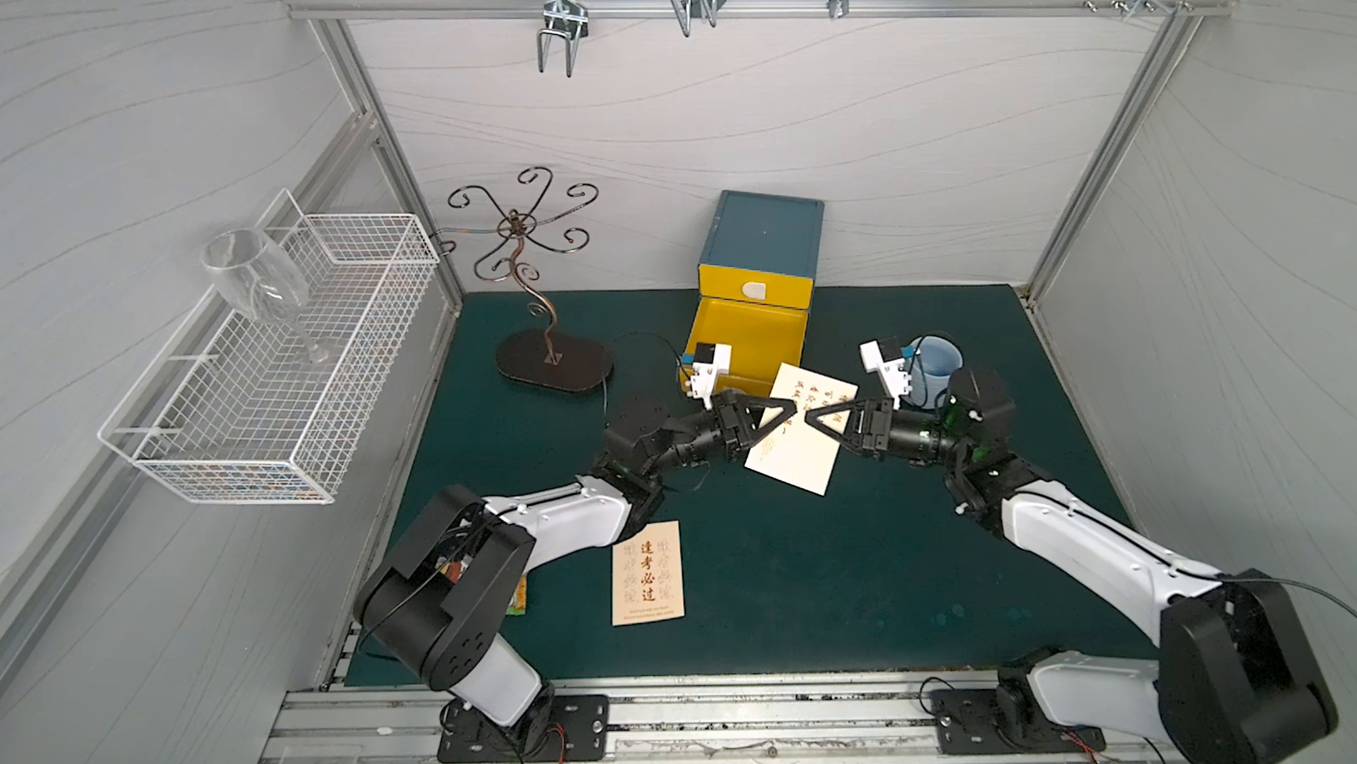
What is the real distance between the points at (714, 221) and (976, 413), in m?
0.573
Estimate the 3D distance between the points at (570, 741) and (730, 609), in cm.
24.9
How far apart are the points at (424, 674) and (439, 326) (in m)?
0.897
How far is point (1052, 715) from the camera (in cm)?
63.3
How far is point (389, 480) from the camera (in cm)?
102.6
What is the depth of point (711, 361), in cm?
76.1
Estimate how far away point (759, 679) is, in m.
0.804
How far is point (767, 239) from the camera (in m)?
1.019
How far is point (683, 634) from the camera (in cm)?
83.3
